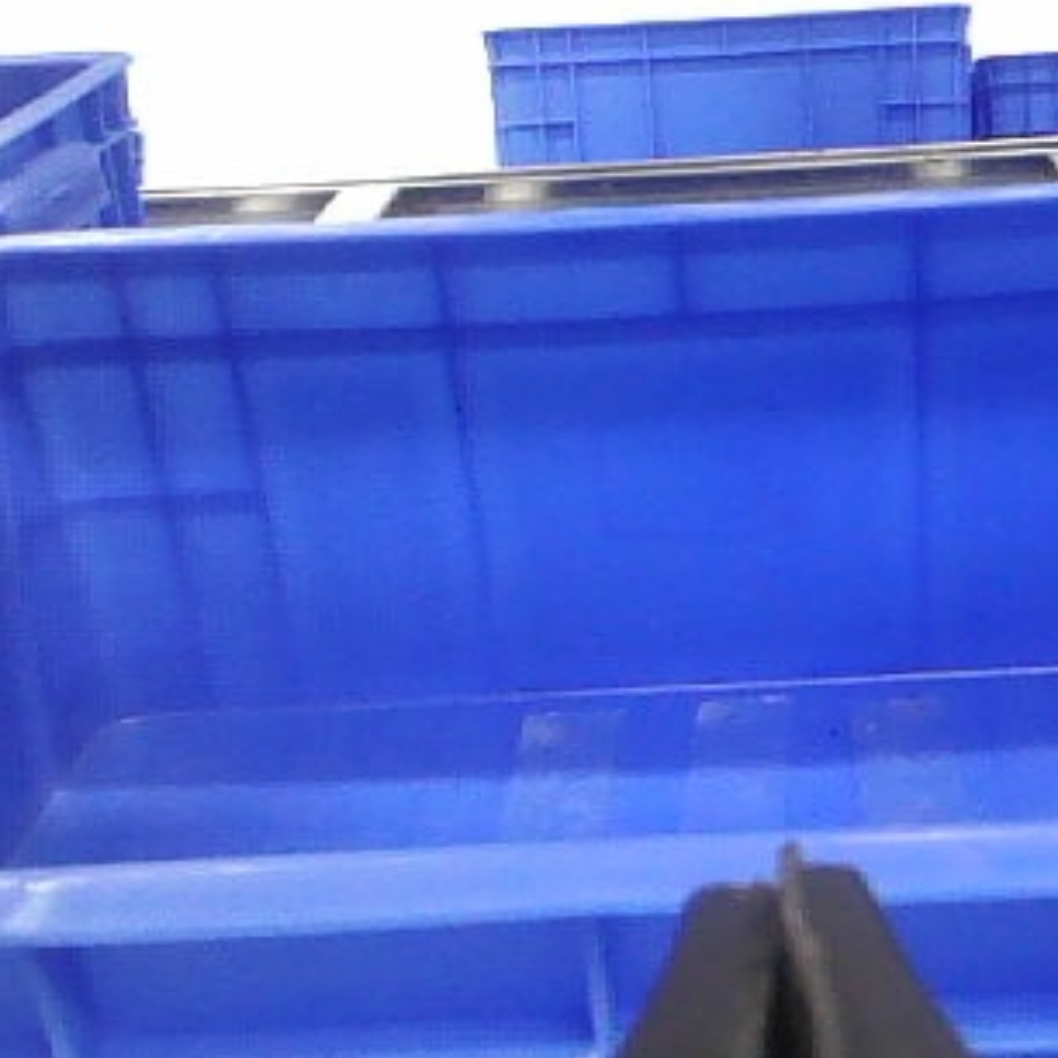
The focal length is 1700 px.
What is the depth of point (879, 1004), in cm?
9.3
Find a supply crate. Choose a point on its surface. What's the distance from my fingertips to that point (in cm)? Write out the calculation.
Where the fingertips would meet: at (790, 1005), depth ≈ 11.7 cm
Supply crate: at (800, 77), depth ≈ 150.9 cm
Ahead = object depth - fingertip depth = 150.9 - 11.7 = 139.2 cm
Right of the fingertips ≈ 4.5 cm
Down from the fingertips ≈ -43.9 cm
Total distance = √(ahead² + right² + down²) = √(139.2² + 4.5² + (-43.9)²) = 146.0 cm
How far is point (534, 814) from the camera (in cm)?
50.0
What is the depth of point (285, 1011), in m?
0.22
